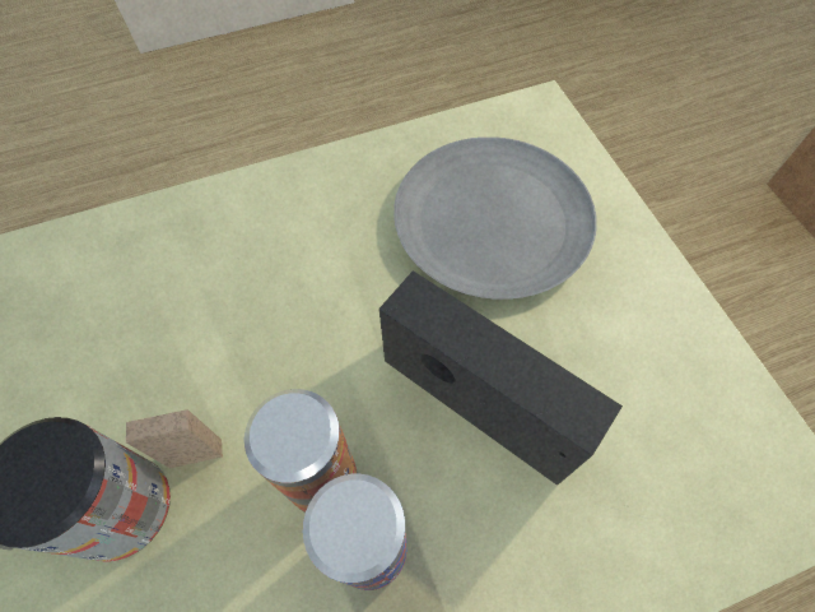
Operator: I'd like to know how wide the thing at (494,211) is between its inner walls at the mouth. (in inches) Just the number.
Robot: 7
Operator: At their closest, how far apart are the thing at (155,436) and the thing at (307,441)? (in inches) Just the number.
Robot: 2
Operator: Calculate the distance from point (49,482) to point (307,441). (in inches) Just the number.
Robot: 6
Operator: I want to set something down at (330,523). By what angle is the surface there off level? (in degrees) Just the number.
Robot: 0
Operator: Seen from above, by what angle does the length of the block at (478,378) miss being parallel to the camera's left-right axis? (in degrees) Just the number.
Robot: 37
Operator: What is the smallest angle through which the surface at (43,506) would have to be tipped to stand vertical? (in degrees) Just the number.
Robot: 90
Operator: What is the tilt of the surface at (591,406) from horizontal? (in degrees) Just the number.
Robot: 0
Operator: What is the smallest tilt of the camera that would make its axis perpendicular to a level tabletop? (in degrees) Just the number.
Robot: 28
